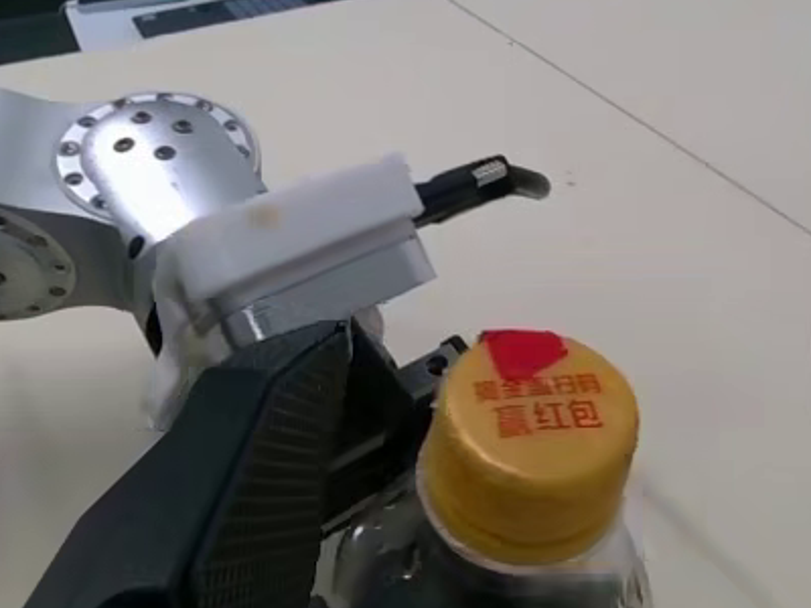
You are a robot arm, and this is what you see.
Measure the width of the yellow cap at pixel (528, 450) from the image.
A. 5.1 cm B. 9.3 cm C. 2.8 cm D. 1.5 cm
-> C
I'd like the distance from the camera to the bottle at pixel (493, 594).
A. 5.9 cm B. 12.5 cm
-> B
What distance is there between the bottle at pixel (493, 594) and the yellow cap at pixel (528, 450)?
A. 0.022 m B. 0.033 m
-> B
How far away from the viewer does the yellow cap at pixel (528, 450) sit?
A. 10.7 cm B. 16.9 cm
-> A
